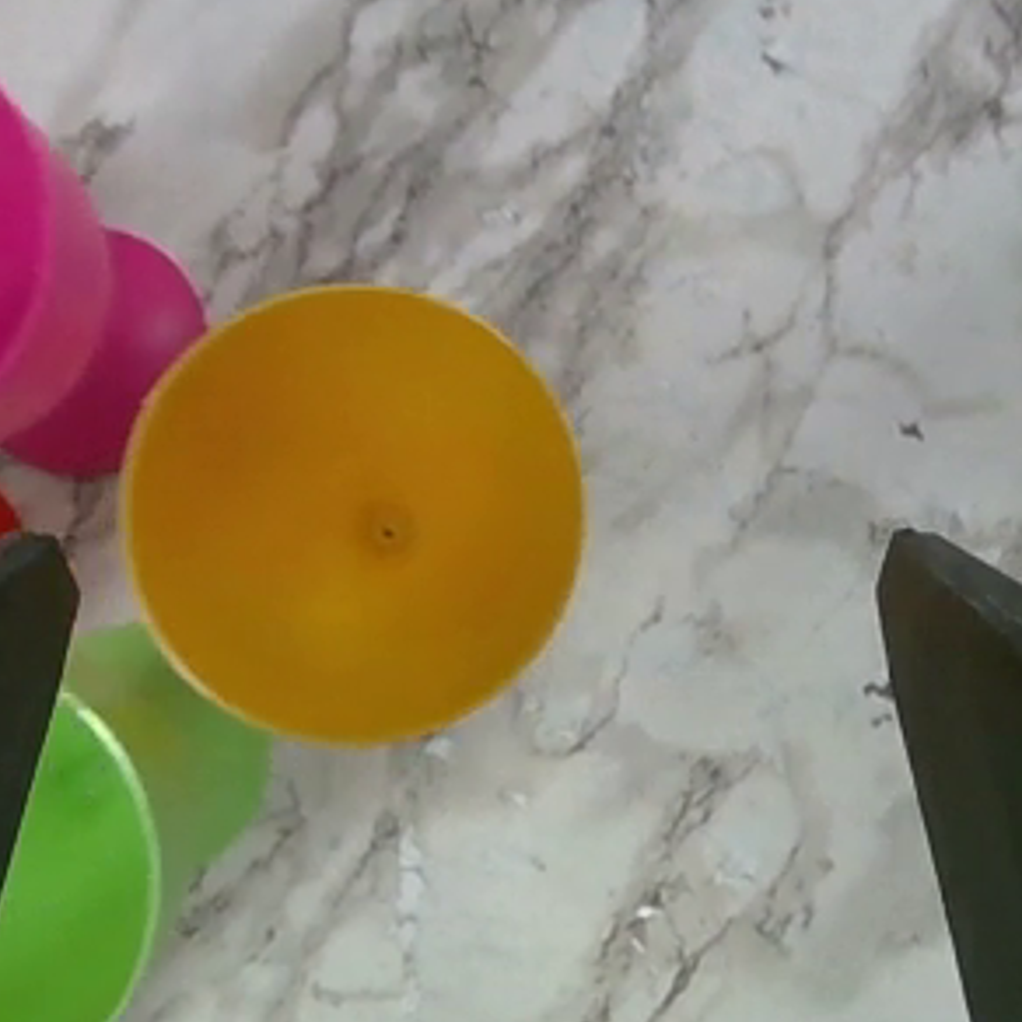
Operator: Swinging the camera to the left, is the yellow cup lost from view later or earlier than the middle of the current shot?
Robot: Later
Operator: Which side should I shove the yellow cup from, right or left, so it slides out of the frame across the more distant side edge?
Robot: Left
